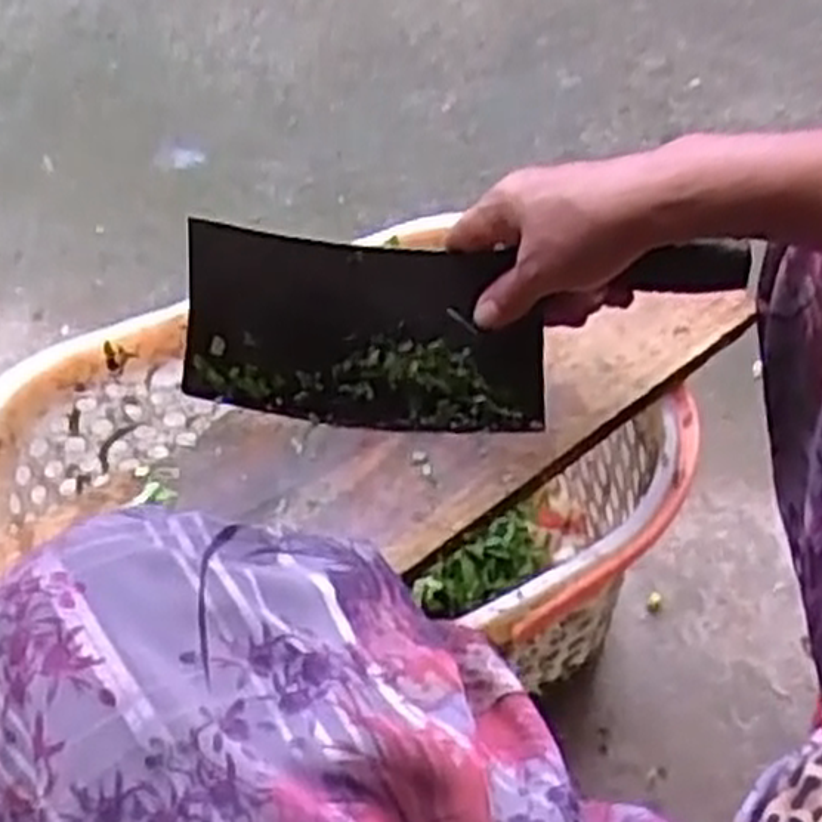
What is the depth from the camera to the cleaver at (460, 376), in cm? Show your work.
Edges: (187, 261), (748, 286)
True size across the view ≈ 30.1 cm
Apparent size = √((748 − 187)² + (286 − 261)²) = 562 px
Focal length ≈ 1170 px
Distance = focal length × true size ÷ apparent size = 1170 × 30.1 ÷ 562 = 62.7 cm
